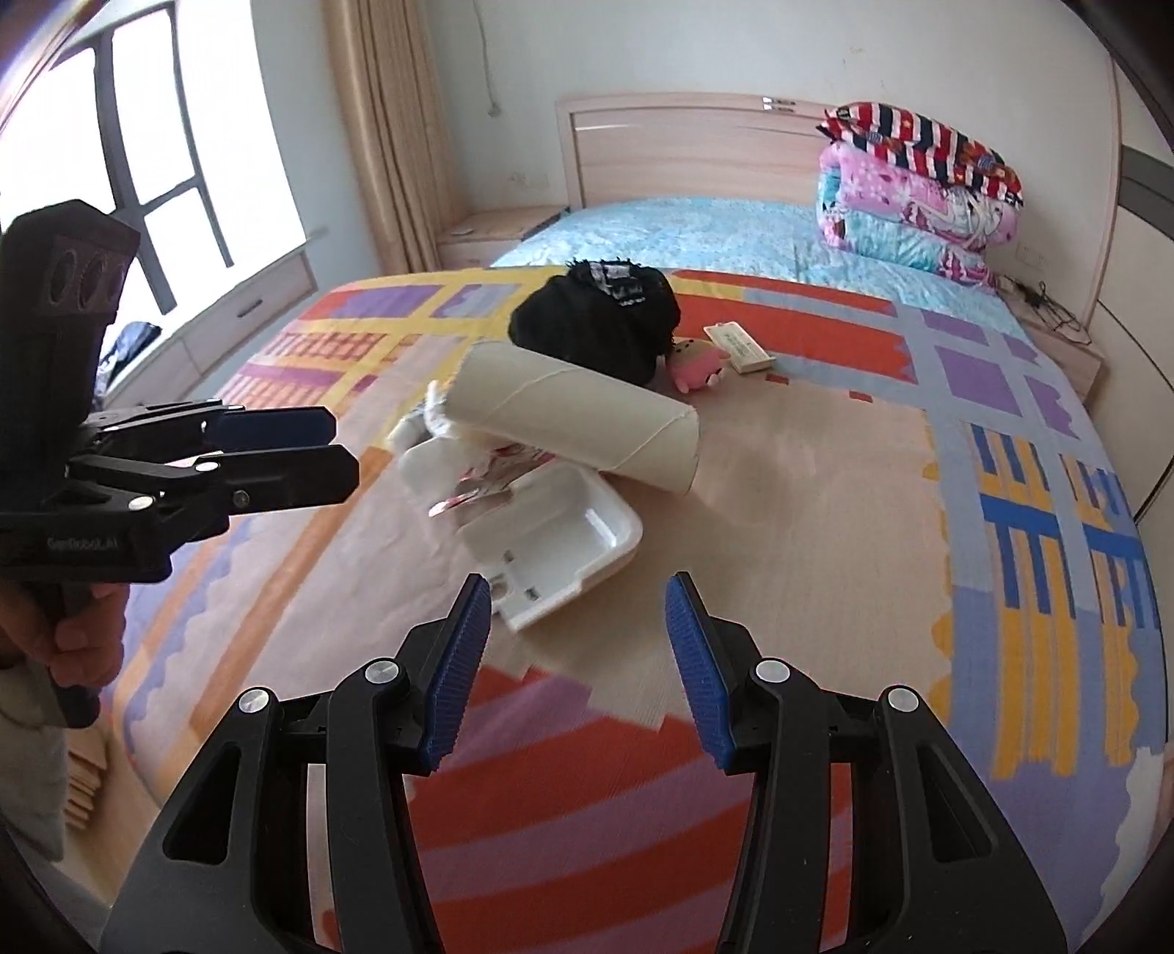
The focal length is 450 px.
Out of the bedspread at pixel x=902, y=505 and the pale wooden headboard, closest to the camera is the bedspread.
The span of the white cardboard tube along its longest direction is 10 centimetres.
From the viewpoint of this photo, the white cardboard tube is 16 centimetres away.
